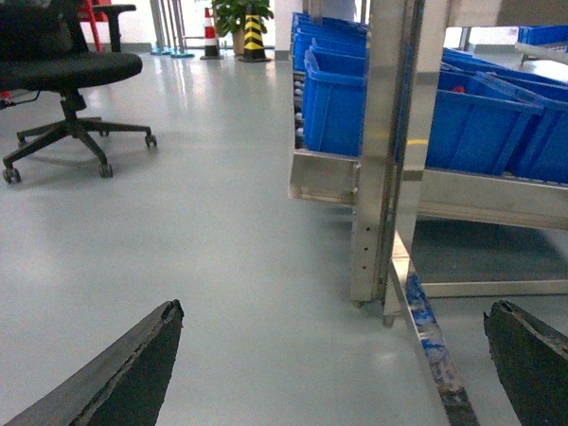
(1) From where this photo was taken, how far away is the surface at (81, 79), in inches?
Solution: about 57.7 inches
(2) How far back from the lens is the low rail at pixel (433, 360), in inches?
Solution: about 20.2 inches
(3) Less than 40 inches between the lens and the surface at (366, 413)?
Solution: yes
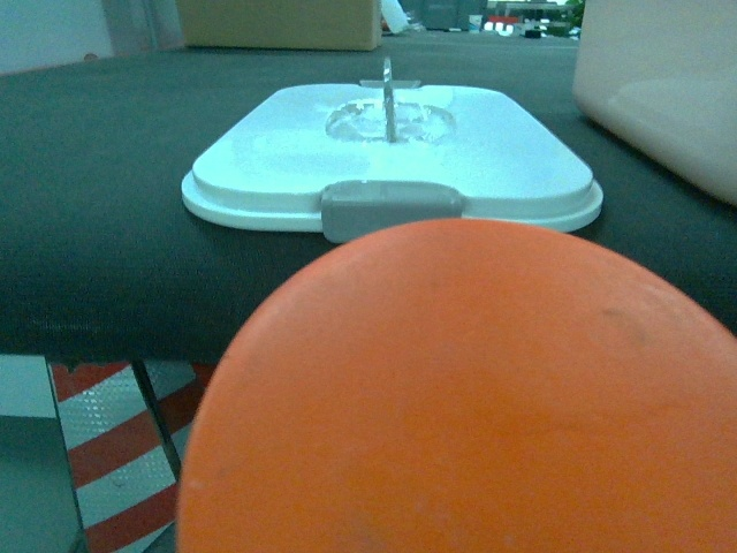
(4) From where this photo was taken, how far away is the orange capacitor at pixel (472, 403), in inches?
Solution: about 2.3 inches
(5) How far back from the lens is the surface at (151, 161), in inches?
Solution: about 13.1 inches
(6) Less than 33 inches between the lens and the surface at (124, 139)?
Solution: yes
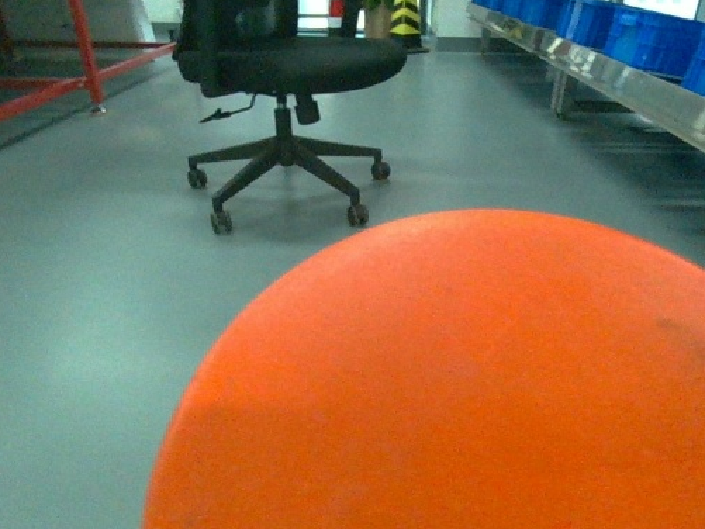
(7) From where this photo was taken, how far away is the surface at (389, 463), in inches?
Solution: about 2.7 inches
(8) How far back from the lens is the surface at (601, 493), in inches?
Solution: about 2.6 inches
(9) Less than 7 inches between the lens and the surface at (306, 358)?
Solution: yes
